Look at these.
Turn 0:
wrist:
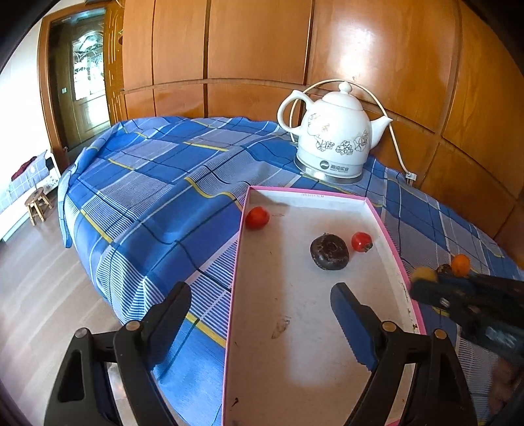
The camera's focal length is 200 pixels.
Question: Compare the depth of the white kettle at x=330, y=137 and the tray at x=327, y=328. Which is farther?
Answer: Probably the white kettle.

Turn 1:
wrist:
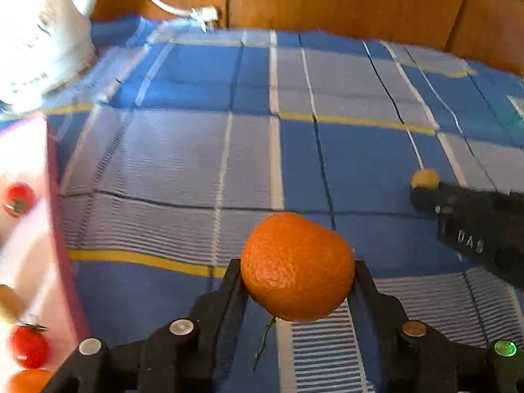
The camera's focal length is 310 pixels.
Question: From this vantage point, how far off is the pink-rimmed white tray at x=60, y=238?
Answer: It's 15cm away.

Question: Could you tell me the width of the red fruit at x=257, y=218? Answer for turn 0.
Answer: I'd say 3cm.

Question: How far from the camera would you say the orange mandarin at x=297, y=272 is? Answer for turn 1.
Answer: Approximately 10cm.

